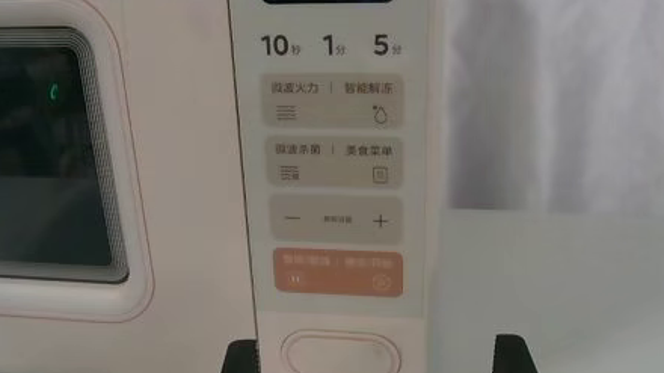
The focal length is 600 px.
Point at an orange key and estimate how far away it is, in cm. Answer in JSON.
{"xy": [337, 272], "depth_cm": 26.7}
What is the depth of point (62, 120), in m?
0.268
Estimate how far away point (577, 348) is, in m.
0.352
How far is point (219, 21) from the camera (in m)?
0.237
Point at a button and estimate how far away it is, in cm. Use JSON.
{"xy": [340, 355], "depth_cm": 28.3}
